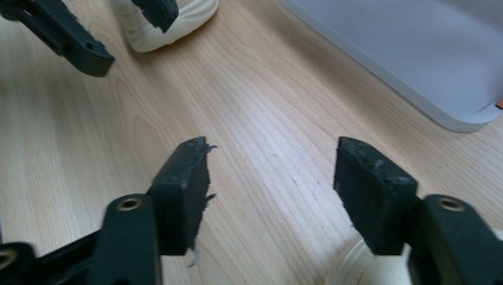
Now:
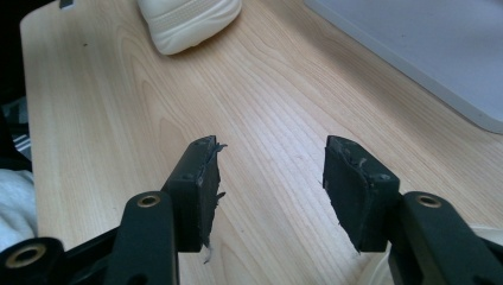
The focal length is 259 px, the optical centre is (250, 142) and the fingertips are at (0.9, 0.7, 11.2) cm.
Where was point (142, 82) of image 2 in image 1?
[116, 80]
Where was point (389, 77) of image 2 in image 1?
[360, 77]
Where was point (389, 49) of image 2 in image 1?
[360, 50]
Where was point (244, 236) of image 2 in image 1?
[219, 235]
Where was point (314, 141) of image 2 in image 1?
[288, 140]
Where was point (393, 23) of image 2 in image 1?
[364, 24]
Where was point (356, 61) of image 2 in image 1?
[329, 61]
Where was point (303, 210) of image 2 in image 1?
[277, 208]
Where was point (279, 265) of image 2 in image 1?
[253, 262]
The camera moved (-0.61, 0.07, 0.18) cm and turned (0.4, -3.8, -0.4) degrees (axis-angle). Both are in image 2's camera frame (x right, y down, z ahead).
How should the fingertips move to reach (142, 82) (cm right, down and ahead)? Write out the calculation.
Match in image 1: (116, 80)
Lens distortion: small
With the camera's turn undone = (116, 80) rotated by (-0.4, 3.8, 0.4) degrees = (138, 83)
Shift in x = 138 − 142 = -4 px, too small to triangulate
Estimated depth ≈ 26.8 cm
Right of the camera = (x − centre x) × depth ÷ focal length = (142 − 250) × 26.8 ÷ 259 = -11.2 cm
Down from the camera = (y − centre y) × depth ÷ focal length = (82 − 142) × 26.8 ÷ 259 = -6.2 cm
Offset = (right, down, depth) − fingertips = (-11.2, -6.2, 26.8) − (0.9, 0.7, 11.2) = (-12.1, -6.9, 15.6) cm
Between the fingers? no
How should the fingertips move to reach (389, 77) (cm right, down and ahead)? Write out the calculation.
Match in image 1: (360, 77)
Lens distortion: small
With the camera's turn undone = (360, 77) rotated by (-0.4, 3.8, 0.4) degrees = (381, 78)
Shift in x = 381 − 389 = -8 px, too small to triangulate
Estimated depth ≈ 21.8 cm
Right of the camera = (x − centre x) × depth ÷ focal length = (389 − 250) × 21.8 ÷ 259 = 11.7 cm
Down from the camera = (y − centre y) × depth ÷ focal length = (77 − 142) × 21.8 ÷ 259 = -5.5 cm
Offset = (right, down, depth) − fingertips = (11.7, -5.5, 21.8) − (0.9, 0.7, 11.2) = (10.8, -6.2, 10.6) cm
Between the fingers? no
